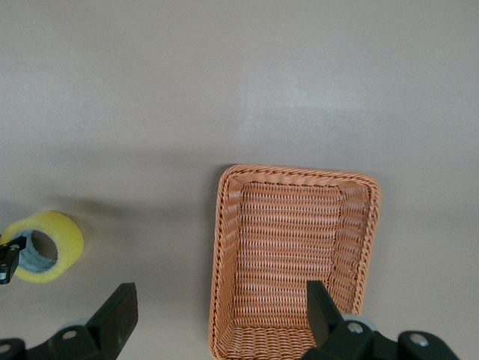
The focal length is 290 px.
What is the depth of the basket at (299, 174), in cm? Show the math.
True span ≈ 24.2 cm
Edges: (213, 260), (367, 270)
Apparent span = √((367 - 213)² + (270 - 260)²) = 154 px
Distance from the camera = focal length × true span / apparent span = 290 × 24.2 / 154 = 45.6 cm
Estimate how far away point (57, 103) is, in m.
0.461
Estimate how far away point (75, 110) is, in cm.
46.3
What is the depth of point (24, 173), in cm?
48.6
